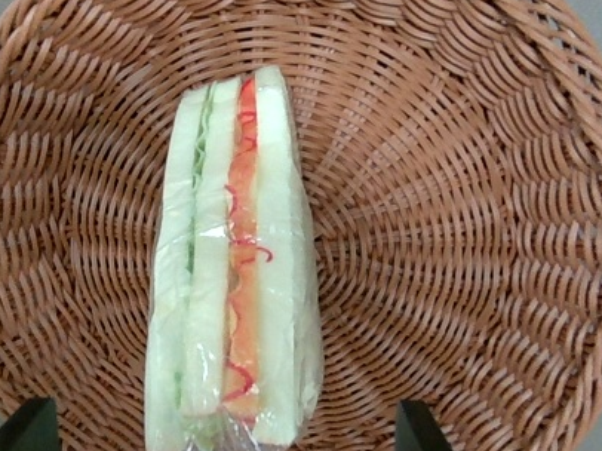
- the wicker basket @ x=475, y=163 L-R distance from jaws: Right: 0.103 metres.
- measured depth of the wicker basket: 0.257 metres.
